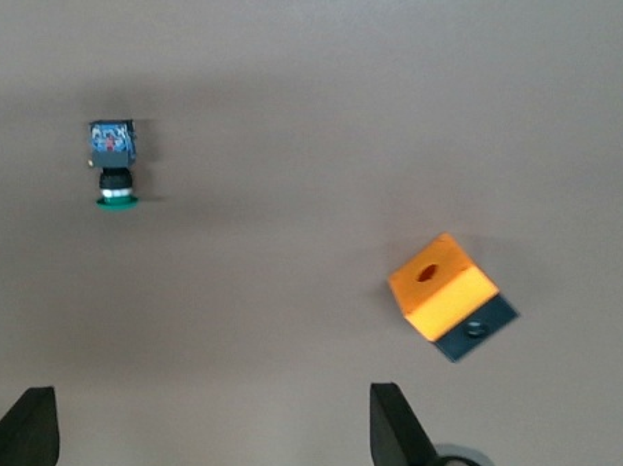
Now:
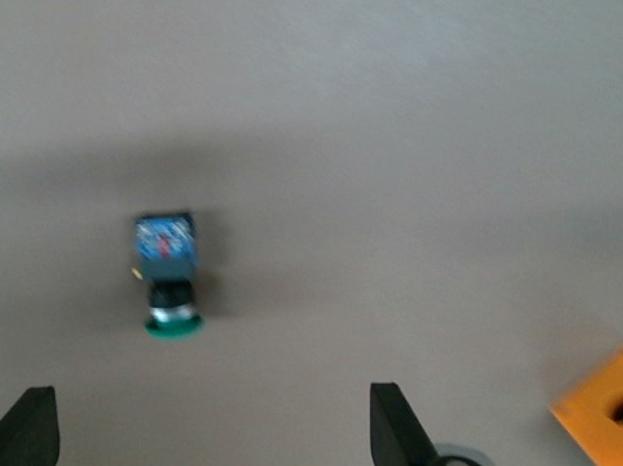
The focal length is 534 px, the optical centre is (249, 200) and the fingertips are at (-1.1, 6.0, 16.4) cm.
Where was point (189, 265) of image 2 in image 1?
[127, 158]
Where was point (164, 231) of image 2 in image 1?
[110, 132]
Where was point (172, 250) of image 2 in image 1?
[115, 145]
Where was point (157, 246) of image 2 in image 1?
[104, 142]
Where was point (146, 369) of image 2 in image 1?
[96, 234]
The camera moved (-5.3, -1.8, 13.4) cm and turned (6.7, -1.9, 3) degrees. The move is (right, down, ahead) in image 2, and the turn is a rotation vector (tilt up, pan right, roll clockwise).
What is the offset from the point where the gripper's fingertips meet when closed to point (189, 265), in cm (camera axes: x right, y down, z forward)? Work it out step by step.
Match in image 1: (127, 158)
Lens distortion: small
Corrected for the turn = (127, 158) rotated by (-6.7, 1.9, -3) degrees = (145, 227)
Shift in x = 145 - 189 = -44 px
Pixels from centre = 145 - 249 = -104 px
Depth = (focal length * move right - pixels from centre * move ahead) / shift = (534 * (-5.3) - (-104) * 13.4) / (-44) = (-2830.2 - (-1393.6)) / (-44) = -1436.6 / (-44) = 32.6 cm
Right of the camera = (x - centre x) * depth / focal length = (189 - 249) * 32.6 / 534 = -3.7 cm
Down from the camera = (y - centre y) * depth / focal length = (265 - 200) * 32.6 / 534 = 4.0 cm
From the fingertips = (right, down, depth) - fingertips = (-3.7, 4.0, 32.6) - (-1.1, 6.0, 16.4) = (-2.6, -2.0, 16.2) cm
If I closed now, would that point be between the fingertips? no
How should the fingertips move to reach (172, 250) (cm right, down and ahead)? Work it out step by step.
Match in image 1: (115, 145)
Lens distortion: small
Corrected for the turn = (115, 145) rotated by (-6.7, 1.9, -3) degrees = (133, 214)
Shift in x = 133 - 172 = -39 px
Pixels from centre = 133 - 249 = -116 px
Depth = (focal length * move right - pixels from centre * move ahead) / shift = (534 * (-5.3) - (-116) * 13.4) / (-39) = (-2830.2 - (-1554.4)) / (-39) = -1275.8 / (-39) = 32.7 cm
Right of the camera = (x - centre x) * depth / focal length = (172 - 249) * 32.7 / 534 = -4.7 cm
Down from the camera = (y - centre y) * depth / focal length = (250 - 200) * 32.7 / 534 = 3.1 cm
From the fingertips = (right, down, depth) - fingertips = (-4.7, 3.1, 32.7) - (-1.1, 6.0, 16.4) = (-3.6, -2.9, 16.3) cm
If I closed now, would that point be between the fingertips? no
